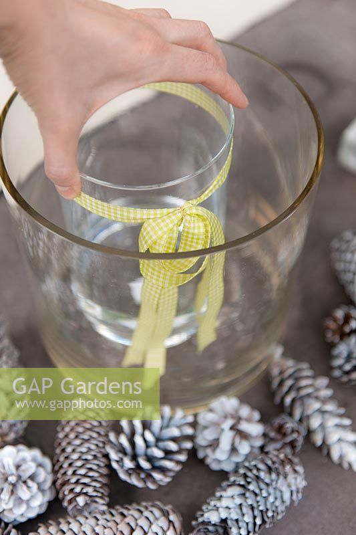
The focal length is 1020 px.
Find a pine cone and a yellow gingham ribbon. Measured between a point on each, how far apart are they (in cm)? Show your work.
Pine cone: pixel (82, 466), depth ≈ 64.4 cm
Yellow gingham ribbon: pixel (166, 241), depth ≈ 62.0 cm
Offset across the image ≈ 15.1 cm
Depth offset = 64.4 − 62.0 = 2.4 cm
Straight-line distance = √(offset across the image² + depth offset²) = √(15.1² + 2.4²) = 15.3 cm
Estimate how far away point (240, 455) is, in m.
0.651
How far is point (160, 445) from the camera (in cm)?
64.5
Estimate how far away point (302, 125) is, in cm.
66.7
